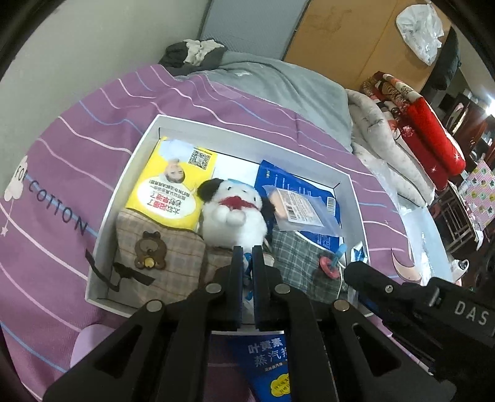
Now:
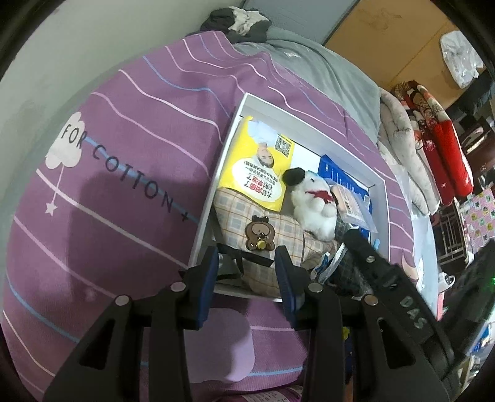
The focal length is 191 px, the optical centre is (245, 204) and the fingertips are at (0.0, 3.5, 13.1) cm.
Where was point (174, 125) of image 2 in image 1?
[93, 157]
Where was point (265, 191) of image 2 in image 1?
[172, 208]
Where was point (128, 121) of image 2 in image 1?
[57, 159]
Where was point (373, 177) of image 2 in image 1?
[334, 174]
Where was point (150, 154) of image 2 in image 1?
[69, 185]
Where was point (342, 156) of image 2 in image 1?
[287, 158]
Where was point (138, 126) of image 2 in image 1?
[64, 162]
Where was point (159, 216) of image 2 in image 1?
[73, 238]
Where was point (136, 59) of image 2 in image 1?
[74, 105]
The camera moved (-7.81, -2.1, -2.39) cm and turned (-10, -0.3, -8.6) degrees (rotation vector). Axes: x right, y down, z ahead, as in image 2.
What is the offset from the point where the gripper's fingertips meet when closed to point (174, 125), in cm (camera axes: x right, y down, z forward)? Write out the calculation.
In image 1: (93, 157)
Lens distortion: too large to triangulate
Depth ≈ 15.6 cm
Right of the camera ≈ -6.4 cm
Down from the camera ≈ -7.2 cm
Offset = (right, down, depth) - fingertips = (-6.4, -7.2, 15.6) - (0.0, 3.5, 13.1) = (-6.4, -10.7, 2.5) cm
Is that point where the fingertips would close? no
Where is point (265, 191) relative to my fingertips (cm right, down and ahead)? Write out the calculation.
In image 1: (172, 208)
Lens distortion: small
Without the rotation = (172, 208) rotated by (10, 0.3, 8.6) degrees = (175, 163)
Parallax in x = 175 - 265 = -90 px
Pixels from centre = 175 - 245 = -70 px
Depth = (focal length * move right - pixels from centre * move ahead) / parallax = (191 * (-7.81) - (-70) * (-2.39)) / (-90) = (-1491.71 - 167.3) / (-90) = -1659.01 / (-90) = 18.4 cm
Right of the camera = (x - centre x) * depth / focal length = (265 - 245) * 18.4 / 191 = 1.9 cm
Down from the camera = (y - centre y) * depth / focal length = (191 - 204) * 18.4 / 191 = -1.3 cm
Offset = (right, down, depth) - fingertips = (1.9, -1.3, 18.4) - (0.0, 3.5, 13.1) = (1.9, -4.8, 5.3) cm
Is that point where the fingertips would close? no
